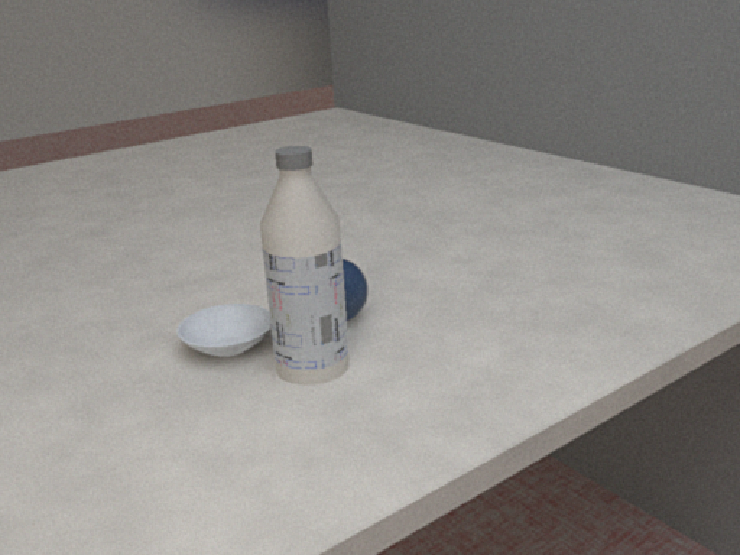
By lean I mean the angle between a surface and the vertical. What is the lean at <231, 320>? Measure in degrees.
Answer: approximately 49°
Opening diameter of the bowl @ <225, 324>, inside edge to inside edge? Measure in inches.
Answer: approximately 3.4 inches
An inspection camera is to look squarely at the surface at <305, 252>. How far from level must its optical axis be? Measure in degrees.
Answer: approximately 0°
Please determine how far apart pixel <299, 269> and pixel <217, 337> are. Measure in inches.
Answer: approximately 6.8 inches
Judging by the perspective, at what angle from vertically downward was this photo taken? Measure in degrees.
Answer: approximately 67°
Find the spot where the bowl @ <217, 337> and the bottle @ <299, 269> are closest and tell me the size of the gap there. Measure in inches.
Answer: approximately 0.6 inches
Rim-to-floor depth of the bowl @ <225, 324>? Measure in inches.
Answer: approximately 0.9 inches
